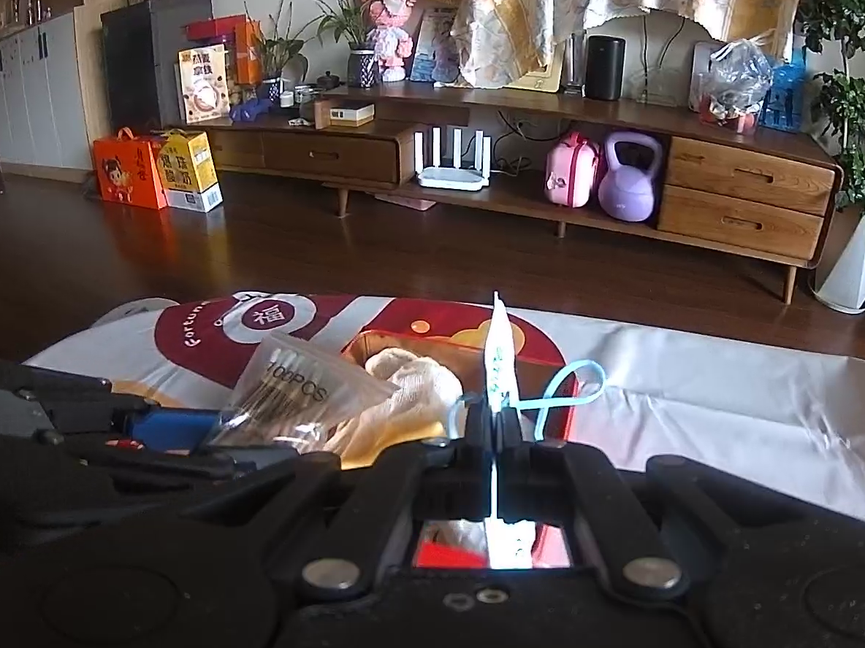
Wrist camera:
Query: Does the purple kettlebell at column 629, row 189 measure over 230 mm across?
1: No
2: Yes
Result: 1
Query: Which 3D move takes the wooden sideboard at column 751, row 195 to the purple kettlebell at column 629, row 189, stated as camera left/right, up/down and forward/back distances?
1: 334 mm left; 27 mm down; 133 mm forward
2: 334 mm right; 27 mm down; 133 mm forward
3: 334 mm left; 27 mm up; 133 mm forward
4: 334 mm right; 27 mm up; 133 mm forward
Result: 3
